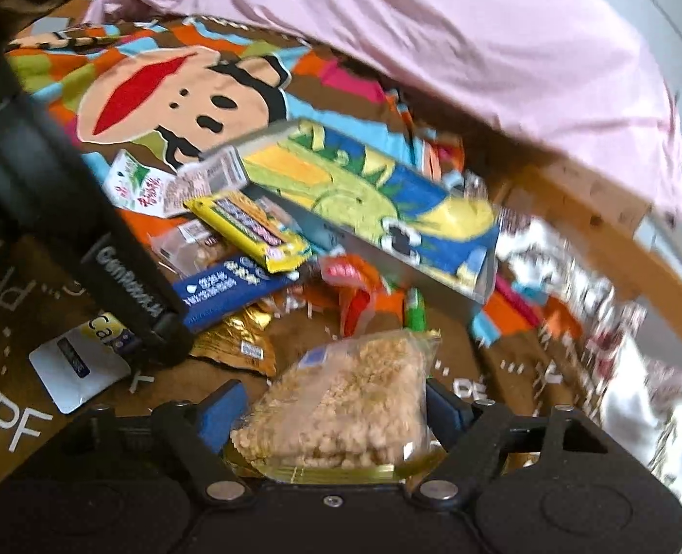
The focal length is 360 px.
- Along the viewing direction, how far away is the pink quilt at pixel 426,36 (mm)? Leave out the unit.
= 622
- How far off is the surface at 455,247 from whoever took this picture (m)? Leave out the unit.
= 0.47
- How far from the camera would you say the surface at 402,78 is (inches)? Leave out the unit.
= 27
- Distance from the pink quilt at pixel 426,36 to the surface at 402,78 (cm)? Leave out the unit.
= 11
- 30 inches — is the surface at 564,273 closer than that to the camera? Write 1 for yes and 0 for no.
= 1
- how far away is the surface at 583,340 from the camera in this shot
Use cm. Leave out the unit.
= 28
